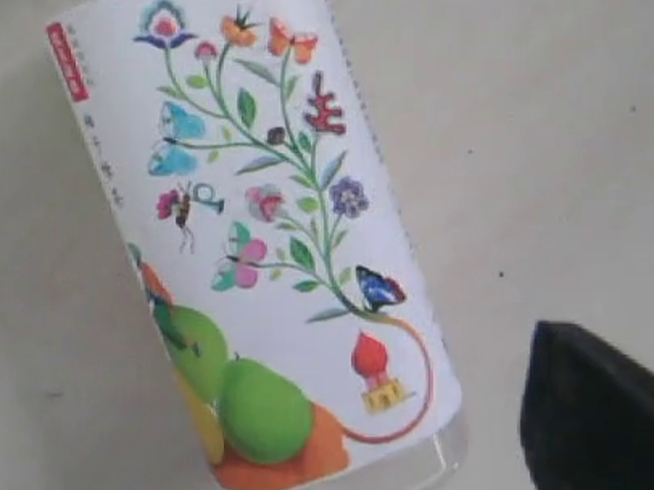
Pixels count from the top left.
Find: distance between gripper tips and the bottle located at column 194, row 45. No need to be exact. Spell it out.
Six centimetres
